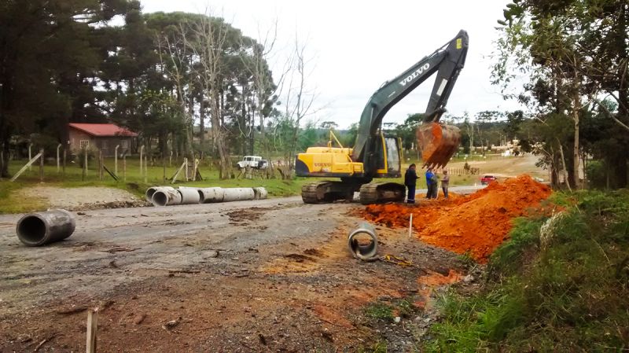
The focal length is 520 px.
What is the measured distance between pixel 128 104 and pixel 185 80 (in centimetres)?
1011

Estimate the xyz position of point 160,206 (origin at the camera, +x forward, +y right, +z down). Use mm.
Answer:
(19328, -5785, 1119)

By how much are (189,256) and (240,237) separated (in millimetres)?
2079

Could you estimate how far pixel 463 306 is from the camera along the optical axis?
7.34m

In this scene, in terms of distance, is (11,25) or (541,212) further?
(11,25)

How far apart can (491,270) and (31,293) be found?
23.6 ft

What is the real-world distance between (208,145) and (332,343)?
58.4 metres

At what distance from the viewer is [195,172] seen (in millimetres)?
30781

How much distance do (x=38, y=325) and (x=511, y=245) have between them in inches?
293

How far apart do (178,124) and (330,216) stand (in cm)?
3488

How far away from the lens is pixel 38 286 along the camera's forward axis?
663 centimetres

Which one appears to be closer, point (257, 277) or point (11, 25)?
point (257, 277)

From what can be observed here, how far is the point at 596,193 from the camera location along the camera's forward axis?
11430 millimetres

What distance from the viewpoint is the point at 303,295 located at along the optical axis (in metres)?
6.94

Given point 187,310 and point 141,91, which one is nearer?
point 187,310

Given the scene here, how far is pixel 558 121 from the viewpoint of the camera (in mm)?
22781

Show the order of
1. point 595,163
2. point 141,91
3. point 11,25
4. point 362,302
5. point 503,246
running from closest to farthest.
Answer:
point 362,302 < point 503,246 < point 11,25 < point 595,163 < point 141,91

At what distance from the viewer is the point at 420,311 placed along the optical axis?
7535 millimetres

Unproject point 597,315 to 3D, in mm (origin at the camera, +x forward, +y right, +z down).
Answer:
(4727, 2588, 1274)

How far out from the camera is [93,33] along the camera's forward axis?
42781 mm

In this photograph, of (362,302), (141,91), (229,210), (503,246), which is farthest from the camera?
(141,91)

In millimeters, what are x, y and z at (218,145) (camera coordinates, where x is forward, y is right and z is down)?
(38562, -7195, -2349)

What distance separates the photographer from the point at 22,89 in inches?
997
